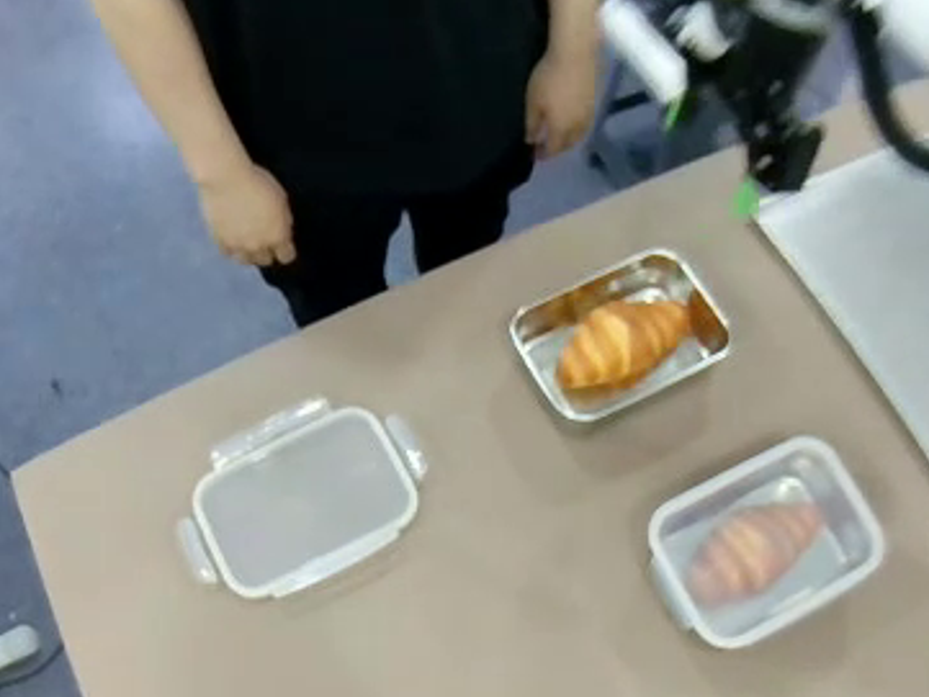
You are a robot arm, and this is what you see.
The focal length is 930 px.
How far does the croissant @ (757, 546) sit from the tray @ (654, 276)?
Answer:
~0.28 metres
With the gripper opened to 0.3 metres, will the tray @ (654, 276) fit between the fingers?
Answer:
Yes.
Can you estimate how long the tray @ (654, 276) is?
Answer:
Estimated 0.19 metres.
